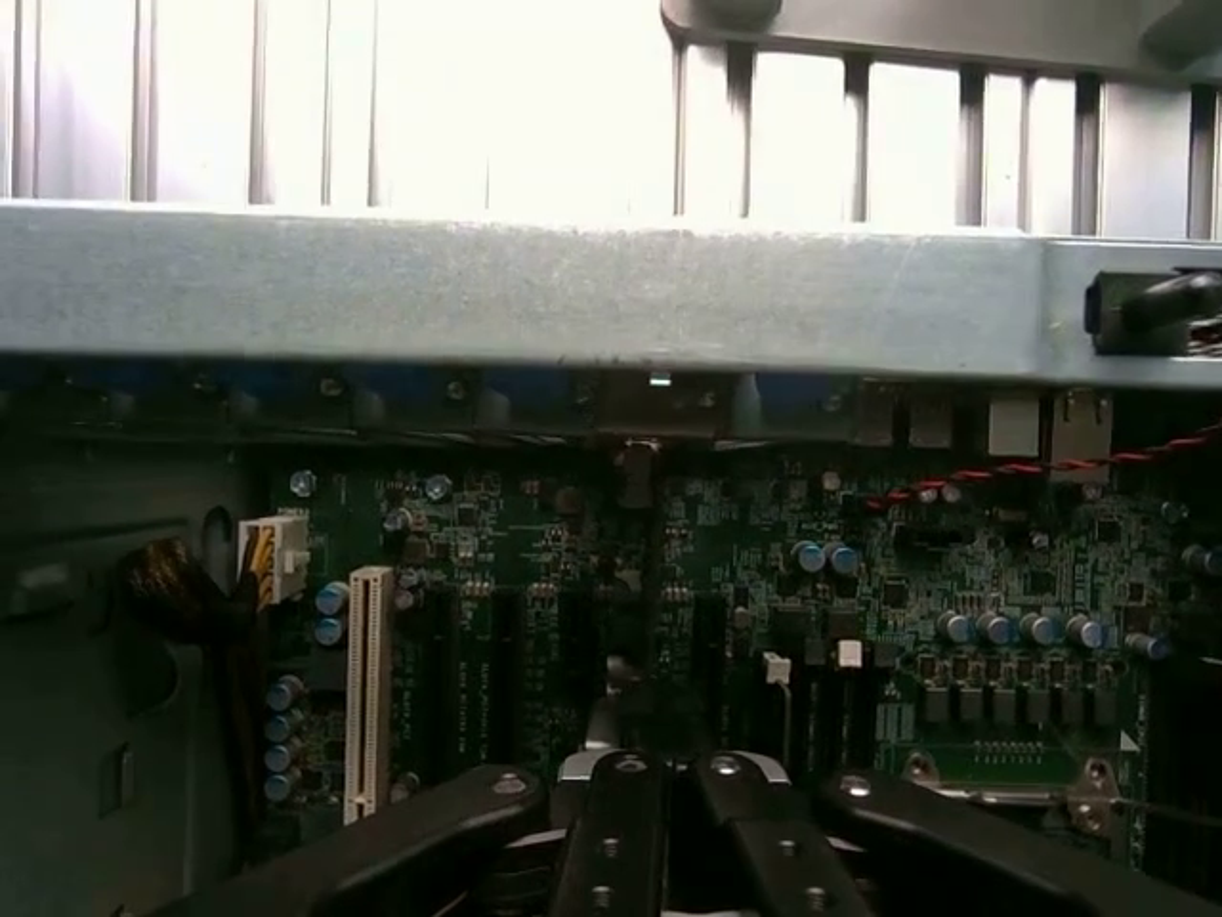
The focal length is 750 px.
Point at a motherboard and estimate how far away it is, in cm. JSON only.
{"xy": [860, 606], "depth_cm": 23.2}
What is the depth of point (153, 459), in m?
0.181
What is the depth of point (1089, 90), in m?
0.253
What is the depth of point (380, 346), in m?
0.081
